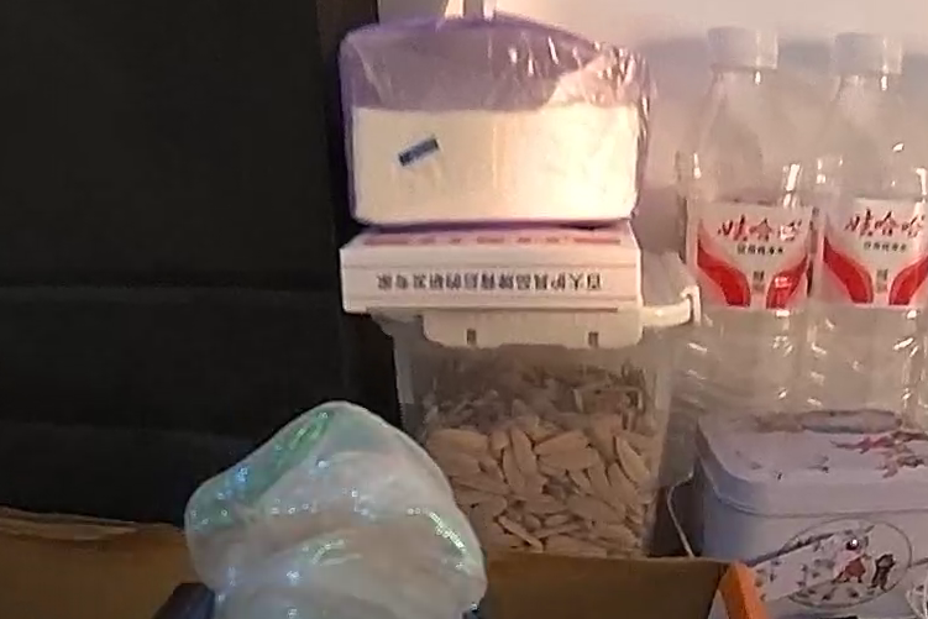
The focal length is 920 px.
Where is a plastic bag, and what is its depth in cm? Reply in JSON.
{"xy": [334, 544], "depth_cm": 13.0}
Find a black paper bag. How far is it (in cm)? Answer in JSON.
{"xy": [94, 131], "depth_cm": 35.4}
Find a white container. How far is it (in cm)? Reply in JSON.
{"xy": [835, 504], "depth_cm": 30.4}
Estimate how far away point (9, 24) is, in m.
0.35
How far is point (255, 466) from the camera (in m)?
0.15
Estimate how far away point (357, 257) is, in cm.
29.8
